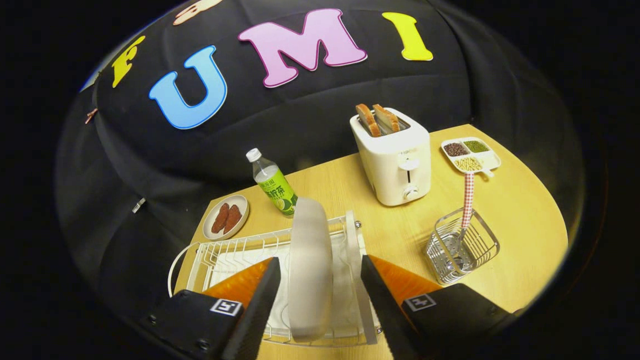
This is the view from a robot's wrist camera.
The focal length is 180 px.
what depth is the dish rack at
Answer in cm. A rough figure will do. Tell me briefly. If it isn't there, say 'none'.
In this image, the depth of the dish rack is roughly 38 centimetres.
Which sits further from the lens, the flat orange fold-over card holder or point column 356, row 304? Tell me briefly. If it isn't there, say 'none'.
none
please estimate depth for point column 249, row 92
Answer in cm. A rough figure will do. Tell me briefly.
From the lens, point column 249, row 92 is about 47 centimetres away.
